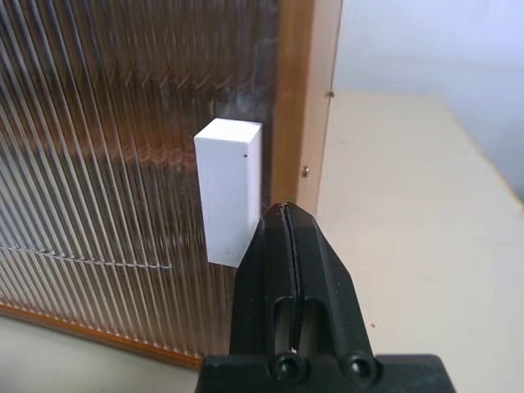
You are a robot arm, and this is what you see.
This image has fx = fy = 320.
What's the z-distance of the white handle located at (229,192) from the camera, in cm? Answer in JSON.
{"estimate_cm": 9.9}
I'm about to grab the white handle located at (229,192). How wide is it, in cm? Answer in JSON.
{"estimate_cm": 1.9}
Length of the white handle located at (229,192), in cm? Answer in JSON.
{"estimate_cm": 5.1}
